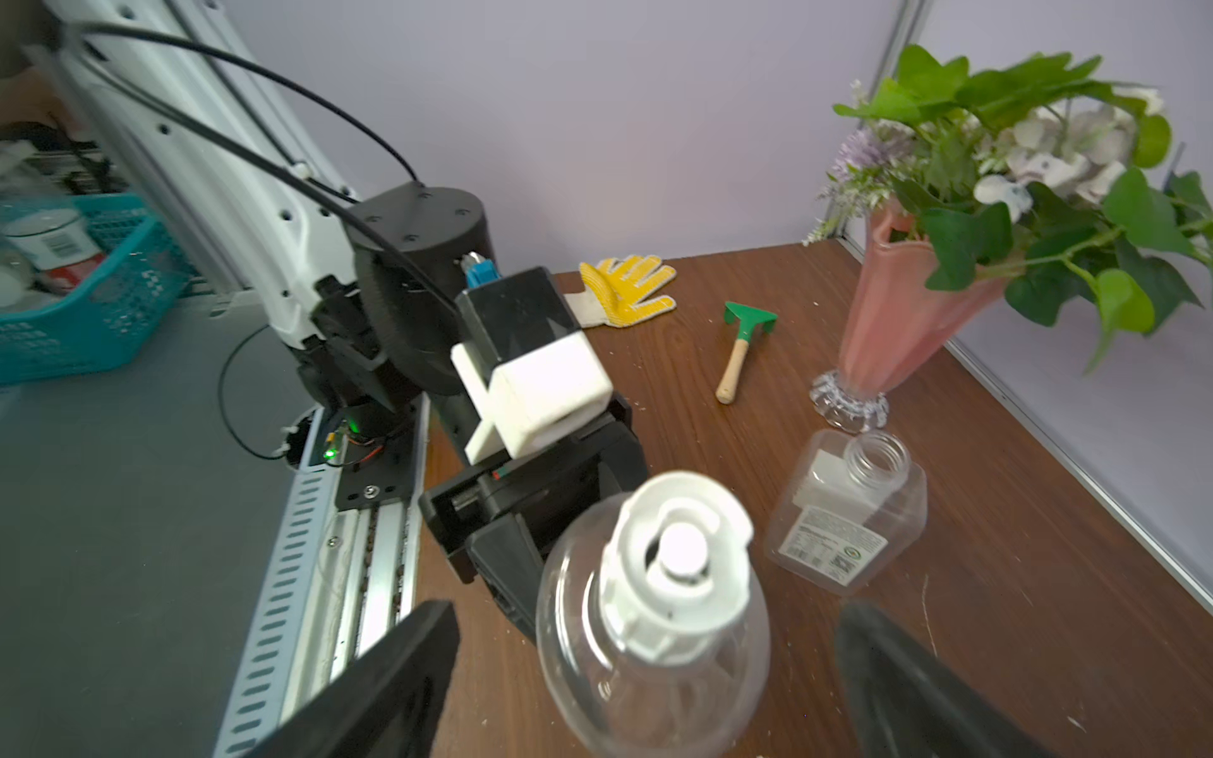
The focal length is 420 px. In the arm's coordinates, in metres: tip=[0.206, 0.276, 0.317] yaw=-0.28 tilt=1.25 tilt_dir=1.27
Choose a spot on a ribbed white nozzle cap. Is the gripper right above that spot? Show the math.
Ribbed white nozzle cap: at (676, 564)
Going straight down, the gripper lands at: (630, 624)
Offset right in the picture ≈ 0.008 m
Offset up in the picture ≈ 0.002 m
Picture right, in the arm's axes = (cos(yaw), sin(yaw)) = (cos(-0.28), sin(-0.28)) = (0.961, -0.276)
Picture up, in the arm's axes = (-sin(yaw), cos(yaw)) = (0.276, 0.961)
Move = offset right × picture right + offset up × picture up = 0.008 × (0.961, -0.276) + 0.002 × (0.276, 0.961) = (0.008, 0.000) m
New position = tip + move = (0.206, 0.276) + (0.008, 0.000) = (0.214, 0.276) m
Distance to move = √(0.008² + 0.000²) = 0.008 m
Lined up (within 0.02 m)? 0.008 < 0.02, so yes
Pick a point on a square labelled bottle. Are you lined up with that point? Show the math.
Square labelled bottle: at (847, 518)
Going straight down, the gripper lands at: (630, 624)
Offset right in the picture ≈ 0.172 m
Offset up in the picture ≈ 0.126 m
Picture right, in the arm's axes = (cos(yaw), sin(yaw)) = (cos(-0.28), sin(-0.28)) = (0.961, -0.276)
Picture up, in the arm's axes = (-sin(yaw), cos(yaw)) = (0.276, 0.961)
Move = offset right × picture right + offset up × picture up = 0.172 × (0.961, -0.276) + 0.126 × (0.276, 0.961) = (0.200, 0.074) m
New position = tip + move = (0.206, 0.276) + (0.200, 0.074) = (0.406, 0.350) m
Distance to move = √(0.200² + 0.074²) = 0.213 m
Lined up (within 0.02 m)? 0.213 ≥ 0.02, so no
